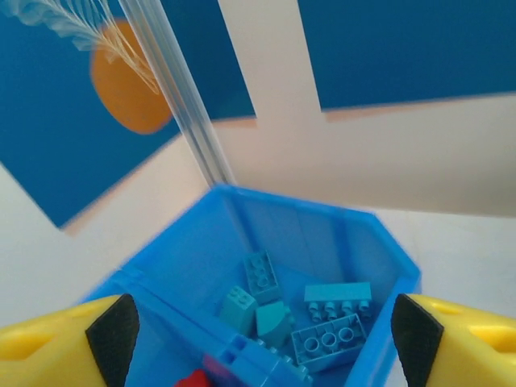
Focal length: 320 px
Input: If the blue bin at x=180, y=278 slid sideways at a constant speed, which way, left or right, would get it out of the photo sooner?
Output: left
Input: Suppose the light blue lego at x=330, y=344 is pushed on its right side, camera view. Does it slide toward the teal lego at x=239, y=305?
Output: yes
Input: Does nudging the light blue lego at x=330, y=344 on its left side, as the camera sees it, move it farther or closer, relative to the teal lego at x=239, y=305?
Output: farther
